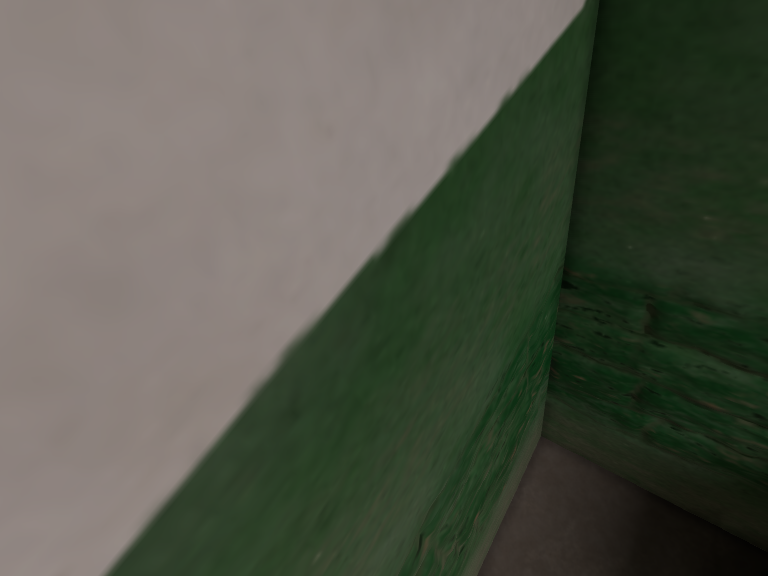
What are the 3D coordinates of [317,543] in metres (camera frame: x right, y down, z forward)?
(-0.058, 0.221, 0.346)

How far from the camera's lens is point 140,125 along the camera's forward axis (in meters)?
0.138

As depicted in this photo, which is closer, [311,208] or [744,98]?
[311,208]

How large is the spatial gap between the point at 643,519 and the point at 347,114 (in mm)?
1730

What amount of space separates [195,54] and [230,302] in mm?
103

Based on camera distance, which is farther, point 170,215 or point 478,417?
point 478,417

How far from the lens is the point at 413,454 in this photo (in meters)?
0.471

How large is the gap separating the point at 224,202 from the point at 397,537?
51.2 cm

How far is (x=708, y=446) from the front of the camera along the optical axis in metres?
1.023

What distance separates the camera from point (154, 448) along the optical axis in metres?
0.184

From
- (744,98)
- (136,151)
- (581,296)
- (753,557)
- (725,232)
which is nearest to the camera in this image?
(136,151)

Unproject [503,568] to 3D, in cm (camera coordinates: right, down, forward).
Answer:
(41.7, 97.8, 139.0)

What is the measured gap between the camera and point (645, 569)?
129.7 cm

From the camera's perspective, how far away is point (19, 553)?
0.495 ft

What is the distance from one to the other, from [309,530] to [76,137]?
0.321 m

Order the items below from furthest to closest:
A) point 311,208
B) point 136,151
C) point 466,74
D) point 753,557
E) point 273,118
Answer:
point 753,557 → point 466,74 → point 311,208 → point 273,118 → point 136,151

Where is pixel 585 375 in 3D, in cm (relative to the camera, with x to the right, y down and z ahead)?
(55.7, 24.2, 110.2)

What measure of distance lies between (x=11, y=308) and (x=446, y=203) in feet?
0.927

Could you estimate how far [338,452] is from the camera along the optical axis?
0.323 meters

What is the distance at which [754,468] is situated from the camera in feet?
3.200

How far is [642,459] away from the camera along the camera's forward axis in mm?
1275

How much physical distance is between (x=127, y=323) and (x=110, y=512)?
90 mm

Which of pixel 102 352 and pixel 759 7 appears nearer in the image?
pixel 102 352
